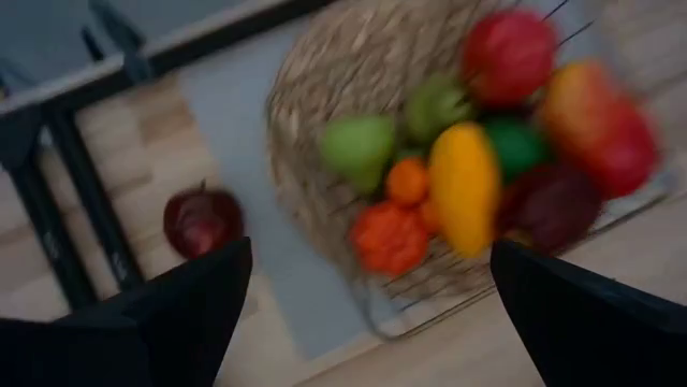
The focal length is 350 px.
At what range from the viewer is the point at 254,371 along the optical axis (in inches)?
15.53

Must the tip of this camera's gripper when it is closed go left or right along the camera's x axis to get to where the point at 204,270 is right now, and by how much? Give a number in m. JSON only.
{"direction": "left", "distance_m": 0.043}

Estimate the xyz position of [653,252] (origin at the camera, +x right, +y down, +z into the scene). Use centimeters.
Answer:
(37.8, 6.8, 42.3)

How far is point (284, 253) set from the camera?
39.8cm

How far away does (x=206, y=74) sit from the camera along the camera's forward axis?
15.58 inches

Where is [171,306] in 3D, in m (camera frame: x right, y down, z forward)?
(-0.033, 0.021, 0.065)

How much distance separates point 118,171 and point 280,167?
0.184m

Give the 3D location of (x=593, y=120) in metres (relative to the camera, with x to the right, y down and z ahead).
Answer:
(0.196, -0.060, 0.272)

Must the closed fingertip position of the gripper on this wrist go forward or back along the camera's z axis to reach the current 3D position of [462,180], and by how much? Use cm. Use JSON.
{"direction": "forward", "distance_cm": 17.8}

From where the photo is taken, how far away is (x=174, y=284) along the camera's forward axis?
7.3cm

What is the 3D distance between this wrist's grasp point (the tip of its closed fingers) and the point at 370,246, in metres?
0.232

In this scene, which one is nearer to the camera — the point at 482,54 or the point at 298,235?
the point at 482,54

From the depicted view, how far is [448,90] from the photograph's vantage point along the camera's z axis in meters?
0.318

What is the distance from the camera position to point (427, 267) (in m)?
0.395

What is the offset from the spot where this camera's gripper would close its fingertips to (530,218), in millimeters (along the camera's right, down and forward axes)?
(122, -3, 137)

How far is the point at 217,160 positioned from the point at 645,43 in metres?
0.542

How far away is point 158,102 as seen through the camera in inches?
15.48

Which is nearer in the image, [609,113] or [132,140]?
[609,113]

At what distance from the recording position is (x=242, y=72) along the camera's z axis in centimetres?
39.7

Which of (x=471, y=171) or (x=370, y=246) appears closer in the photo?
(x=471, y=171)

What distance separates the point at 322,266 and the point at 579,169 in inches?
10.47

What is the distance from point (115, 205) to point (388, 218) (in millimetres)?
306

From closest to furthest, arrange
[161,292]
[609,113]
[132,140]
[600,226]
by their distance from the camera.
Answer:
[161,292] → [609,113] → [132,140] → [600,226]

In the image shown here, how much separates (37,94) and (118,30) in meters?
0.115

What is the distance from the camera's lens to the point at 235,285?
0.305 feet

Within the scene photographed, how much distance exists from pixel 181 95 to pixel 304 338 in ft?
1.020

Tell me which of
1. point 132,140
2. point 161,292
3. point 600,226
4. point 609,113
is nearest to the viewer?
point 161,292
